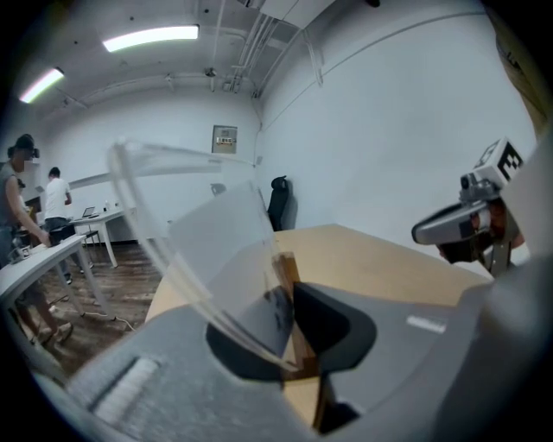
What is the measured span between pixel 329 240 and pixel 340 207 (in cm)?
38.4

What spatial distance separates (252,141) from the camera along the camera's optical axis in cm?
230.8

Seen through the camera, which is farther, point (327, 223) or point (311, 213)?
point (311, 213)

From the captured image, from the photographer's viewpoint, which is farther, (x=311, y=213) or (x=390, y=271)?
(x=311, y=213)

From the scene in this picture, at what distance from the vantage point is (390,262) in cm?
41.9

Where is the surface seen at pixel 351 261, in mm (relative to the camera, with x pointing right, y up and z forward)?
(263, -155, 450)

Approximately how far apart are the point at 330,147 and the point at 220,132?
215.1cm

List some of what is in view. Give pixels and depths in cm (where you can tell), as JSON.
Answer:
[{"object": "white wall", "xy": [390, 129], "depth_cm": 50.7}, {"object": "clear sheet", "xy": [202, 246]}]

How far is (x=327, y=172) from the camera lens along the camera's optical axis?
3.233 ft

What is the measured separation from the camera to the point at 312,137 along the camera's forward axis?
109.1 centimetres

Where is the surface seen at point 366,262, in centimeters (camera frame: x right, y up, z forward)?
(32.5, -16.0, 43.7)

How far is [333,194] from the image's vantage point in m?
0.957

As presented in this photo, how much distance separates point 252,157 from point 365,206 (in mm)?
2311

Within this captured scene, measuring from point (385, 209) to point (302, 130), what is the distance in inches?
44.02

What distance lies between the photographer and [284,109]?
1.450 m

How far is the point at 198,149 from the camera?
1.936 metres

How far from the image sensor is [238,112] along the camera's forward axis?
2.034 meters

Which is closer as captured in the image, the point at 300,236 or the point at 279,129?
the point at 300,236
